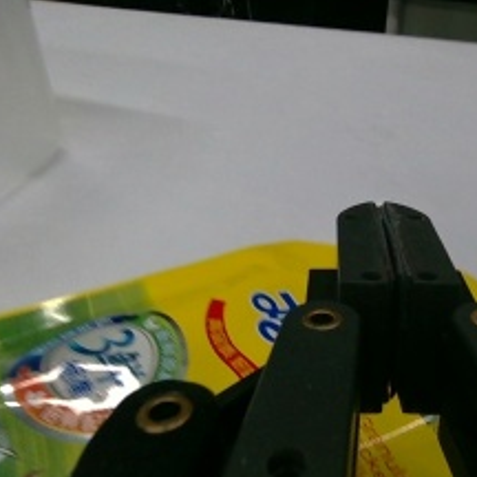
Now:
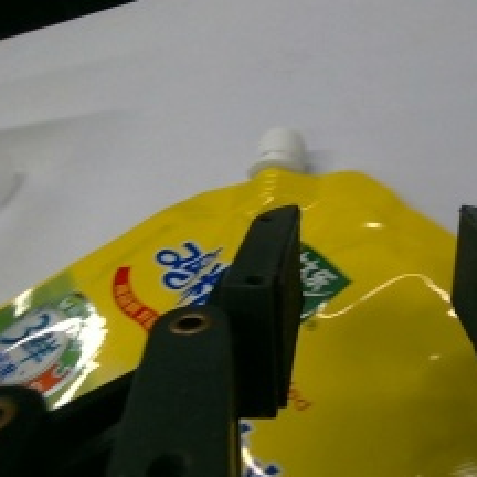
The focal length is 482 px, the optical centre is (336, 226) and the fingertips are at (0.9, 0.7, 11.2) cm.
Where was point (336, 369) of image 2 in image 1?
out of view
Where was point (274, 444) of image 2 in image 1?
out of view
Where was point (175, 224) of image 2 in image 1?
[269, 267]
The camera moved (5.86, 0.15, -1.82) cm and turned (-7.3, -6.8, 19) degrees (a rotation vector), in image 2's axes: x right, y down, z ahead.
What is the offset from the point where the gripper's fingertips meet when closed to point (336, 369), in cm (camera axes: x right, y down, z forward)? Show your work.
Same point in image 1: out of view, so can't triangulate
Depth by eye ≈ 13.0 cm
Right of the camera = (x − centre x) × depth / focal length = (336 − 336) × 13.0 / 482 = 0.0 cm
Down from the camera = (y − centre y) × depth / focal length = (369 − 226) × 13.0 / 482 = 3.9 cm
Offset = (right, down, depth) − fingertips = (0.0, 3.9, 13.0) − (0.9, 0.7, 11.2) = (-0.9, 3.2, 1.8) cm
If I closed now, would that point be between the fingertips? no
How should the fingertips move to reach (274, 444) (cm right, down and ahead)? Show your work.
Same point in image 1: out of view, so can't triangulate
Depth by eye ≈ 12.0 cm
Right of the camera = (x − centre x) × depth / focal length = (274 − 336) × 12.0 / 482 = -1.5 cm
Down from the camera = (y − centre y) × depth / focal length = (444 − 226) × 12.0 / 482 = 5.4 cm
Offset = (right, down, depth) − fingertips = (-1.5, 5.4, 12.0) − (0.9, 0.7, 11.2) = (-2.4, 4.7, 0.8) cm
If I closed now, would that point be between the fingertips? no
